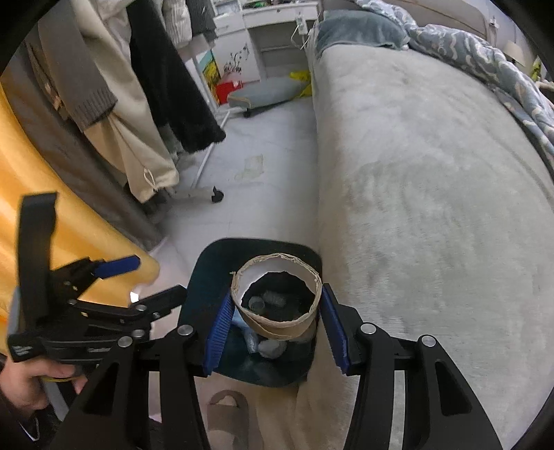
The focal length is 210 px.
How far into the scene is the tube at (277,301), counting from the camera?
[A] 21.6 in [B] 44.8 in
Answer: [A] 21.6 in
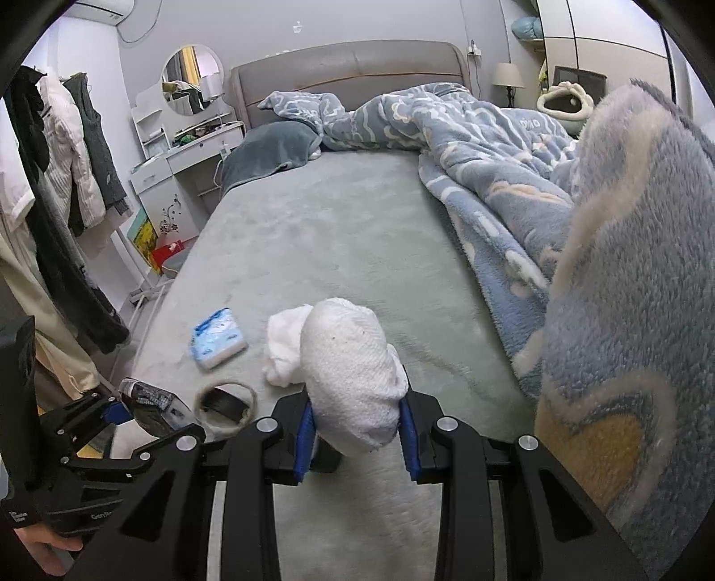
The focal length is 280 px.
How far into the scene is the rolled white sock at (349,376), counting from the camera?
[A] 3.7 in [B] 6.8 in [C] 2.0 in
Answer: [A] 3.7 in
